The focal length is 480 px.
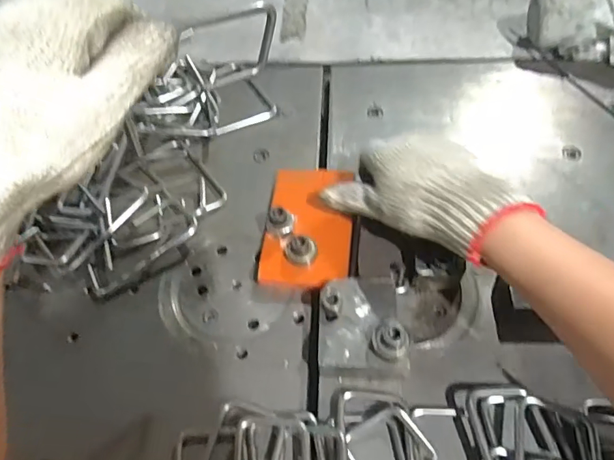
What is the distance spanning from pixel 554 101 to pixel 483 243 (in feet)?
0.97

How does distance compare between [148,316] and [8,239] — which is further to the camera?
[148,316]

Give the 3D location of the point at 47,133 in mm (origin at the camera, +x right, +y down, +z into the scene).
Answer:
(-109, -41, 201)

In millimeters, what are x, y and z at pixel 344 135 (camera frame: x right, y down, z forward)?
(40, -101, 506)

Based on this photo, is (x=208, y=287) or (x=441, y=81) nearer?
(x=208, y=287)

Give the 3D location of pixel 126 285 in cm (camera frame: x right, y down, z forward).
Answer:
(-15.8, 4.9, 41.7)

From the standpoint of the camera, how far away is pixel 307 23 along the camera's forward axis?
64.0 cm

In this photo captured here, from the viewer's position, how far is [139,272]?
1.391ft

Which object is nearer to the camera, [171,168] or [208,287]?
[208,287]

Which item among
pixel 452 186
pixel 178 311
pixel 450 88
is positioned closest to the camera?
pixel 452 186

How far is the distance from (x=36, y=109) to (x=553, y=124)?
0.48 meters

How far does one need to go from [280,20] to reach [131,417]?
0.53 metres

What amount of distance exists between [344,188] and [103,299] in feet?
0.75

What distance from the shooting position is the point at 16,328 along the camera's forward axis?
0.39 m

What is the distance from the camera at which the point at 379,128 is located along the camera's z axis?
0.51 metres

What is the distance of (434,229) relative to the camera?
0.34 m

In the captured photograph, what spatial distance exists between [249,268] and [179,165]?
149 millimetres

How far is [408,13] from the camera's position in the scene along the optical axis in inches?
25.14

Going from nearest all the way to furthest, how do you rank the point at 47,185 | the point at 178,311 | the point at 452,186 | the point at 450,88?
1. the point at 47,185
2. the point at 452,186
3. the point at 178,311
4. the point at 450,88

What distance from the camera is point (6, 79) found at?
19.0 centimetres

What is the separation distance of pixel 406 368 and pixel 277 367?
100mm

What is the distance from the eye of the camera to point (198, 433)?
1.122 feet

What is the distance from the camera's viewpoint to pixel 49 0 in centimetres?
20.3
